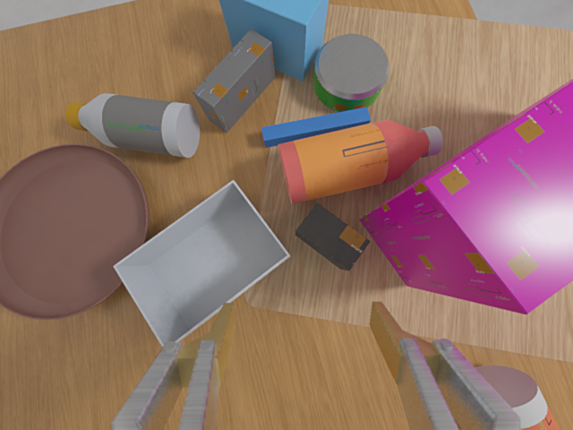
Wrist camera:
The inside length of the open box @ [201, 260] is 13.1 cm.
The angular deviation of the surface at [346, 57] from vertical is 90°.
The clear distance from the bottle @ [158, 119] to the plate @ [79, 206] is 0.6 cm.
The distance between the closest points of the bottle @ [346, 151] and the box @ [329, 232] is 0.8 cm.
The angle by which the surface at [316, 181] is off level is 43°.
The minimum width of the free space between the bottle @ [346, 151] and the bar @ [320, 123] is 1.5 cm.
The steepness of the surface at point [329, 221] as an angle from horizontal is 0°.
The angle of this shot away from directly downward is 10°.
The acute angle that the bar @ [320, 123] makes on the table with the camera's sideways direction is 11°.
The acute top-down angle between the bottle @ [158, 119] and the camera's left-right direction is 9°.
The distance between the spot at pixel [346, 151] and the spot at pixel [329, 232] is 7.7 cm.
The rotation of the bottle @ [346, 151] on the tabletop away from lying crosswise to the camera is 13°.
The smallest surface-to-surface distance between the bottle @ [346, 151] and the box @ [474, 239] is 1.2 cm.
